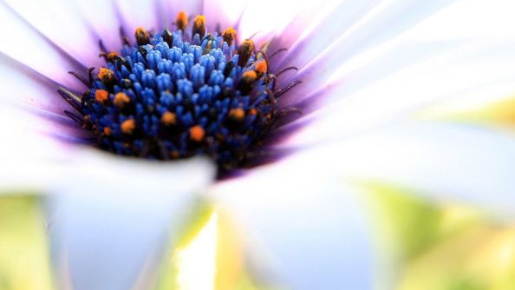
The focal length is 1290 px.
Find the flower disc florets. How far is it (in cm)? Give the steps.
Pixel: (184, 97)
Opposite edges: (61, 94), (293, 109)
Apparent size = sqrt((293 - 61)^2 + (109 - 94)^2) = 232 px
Physical size: about 1.3 cm
Depth = focal length * physical size / apparent size = 1290 * 1.3 / 232 = 7.2 cm
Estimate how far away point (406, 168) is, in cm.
5.2
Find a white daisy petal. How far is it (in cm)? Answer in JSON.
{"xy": [393, 27], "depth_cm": 6.8}
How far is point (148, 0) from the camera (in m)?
0.081
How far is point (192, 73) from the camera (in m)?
0.073
